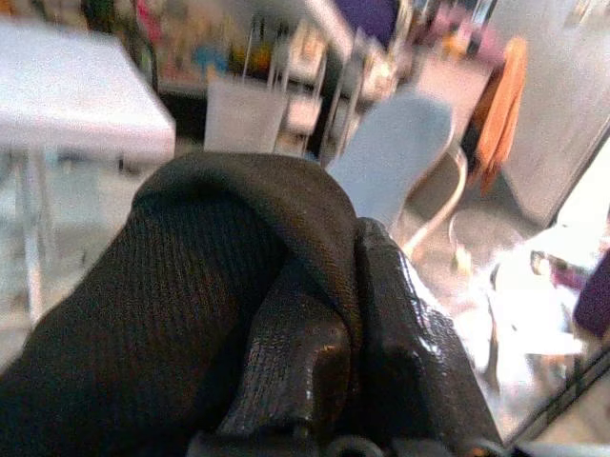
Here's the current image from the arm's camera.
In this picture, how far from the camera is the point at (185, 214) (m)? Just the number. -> 0.082
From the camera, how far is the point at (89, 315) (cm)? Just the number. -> 7.4
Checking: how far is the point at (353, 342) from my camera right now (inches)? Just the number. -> 2.5
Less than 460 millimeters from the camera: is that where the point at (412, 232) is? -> no
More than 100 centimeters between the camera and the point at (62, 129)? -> no
